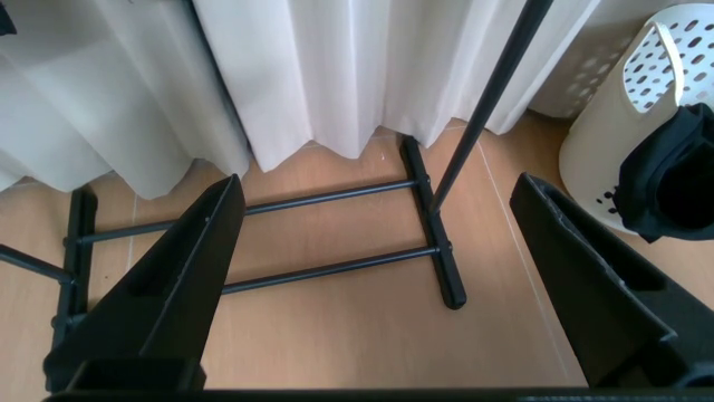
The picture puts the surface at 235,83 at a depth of 57.0 cm.
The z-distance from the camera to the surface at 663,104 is 54.2 cm.
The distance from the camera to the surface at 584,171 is 76.6 cm.
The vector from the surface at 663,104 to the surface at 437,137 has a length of 43.2 cm.
